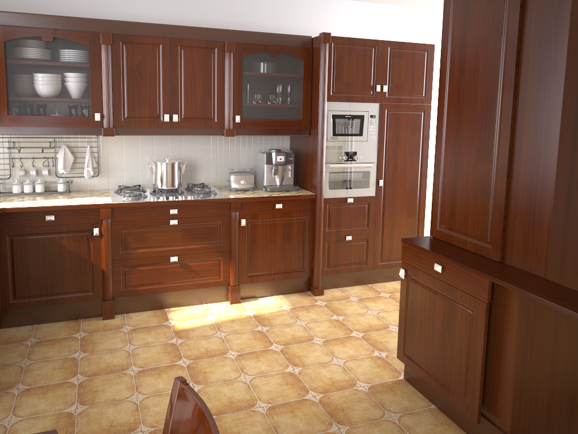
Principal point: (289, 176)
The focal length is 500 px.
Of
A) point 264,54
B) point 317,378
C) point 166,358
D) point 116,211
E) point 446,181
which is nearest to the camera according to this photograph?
point 446,181

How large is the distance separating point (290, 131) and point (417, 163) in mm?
1147

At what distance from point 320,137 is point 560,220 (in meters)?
2.05

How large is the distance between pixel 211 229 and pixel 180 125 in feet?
2.58

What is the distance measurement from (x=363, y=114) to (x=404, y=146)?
47cm

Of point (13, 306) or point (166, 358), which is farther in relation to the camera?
point (13, 306)

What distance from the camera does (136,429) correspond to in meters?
2.27

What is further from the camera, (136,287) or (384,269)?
(384,269)

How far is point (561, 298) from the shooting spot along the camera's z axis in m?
1.81

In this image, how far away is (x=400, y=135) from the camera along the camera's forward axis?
415cm

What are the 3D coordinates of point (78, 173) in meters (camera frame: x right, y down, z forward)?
(-1.61, -0.02, 3.82)

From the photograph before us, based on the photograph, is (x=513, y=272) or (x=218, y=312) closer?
(x=513, y=272)

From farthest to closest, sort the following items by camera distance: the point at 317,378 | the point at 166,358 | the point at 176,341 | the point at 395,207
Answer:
the point at 395,207, the point at 176,341, the point at 166,358, the point at 317,378

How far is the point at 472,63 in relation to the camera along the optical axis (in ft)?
7.71

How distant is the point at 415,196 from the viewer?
4284 mm

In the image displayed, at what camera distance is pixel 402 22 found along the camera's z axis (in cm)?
468

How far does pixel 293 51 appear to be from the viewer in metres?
3.84

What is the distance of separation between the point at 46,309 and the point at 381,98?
9.54 feet

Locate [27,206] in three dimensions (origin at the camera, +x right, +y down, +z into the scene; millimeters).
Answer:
(-1665, 188, 3175)

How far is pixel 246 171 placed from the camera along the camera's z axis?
13.2 feet

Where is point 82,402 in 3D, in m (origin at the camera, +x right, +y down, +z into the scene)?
(-1.02, 1.11, 2.47)

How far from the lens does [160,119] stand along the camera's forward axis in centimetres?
355

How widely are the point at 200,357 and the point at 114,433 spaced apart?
0.76 m
